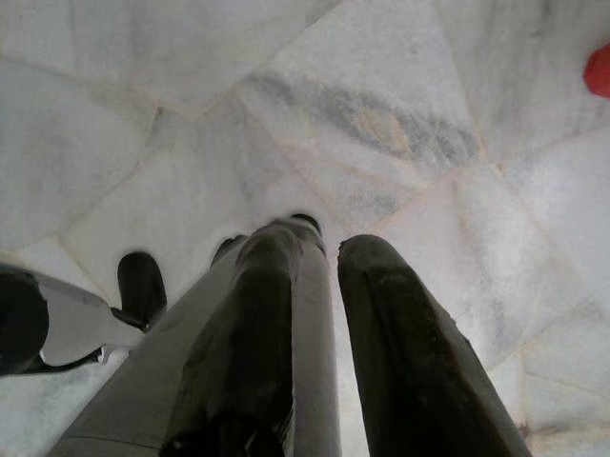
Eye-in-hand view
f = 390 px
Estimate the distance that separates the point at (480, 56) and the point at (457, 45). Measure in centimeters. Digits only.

4.3

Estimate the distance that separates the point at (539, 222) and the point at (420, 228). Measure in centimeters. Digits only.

19.9

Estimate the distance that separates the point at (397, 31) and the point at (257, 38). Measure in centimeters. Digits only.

22.8

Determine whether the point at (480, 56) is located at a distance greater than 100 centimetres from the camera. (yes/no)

no

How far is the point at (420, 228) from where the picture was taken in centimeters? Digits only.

63.6

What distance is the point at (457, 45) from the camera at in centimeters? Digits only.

62.2

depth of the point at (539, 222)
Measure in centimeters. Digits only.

63.6

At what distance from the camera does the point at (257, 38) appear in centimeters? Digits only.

62.8

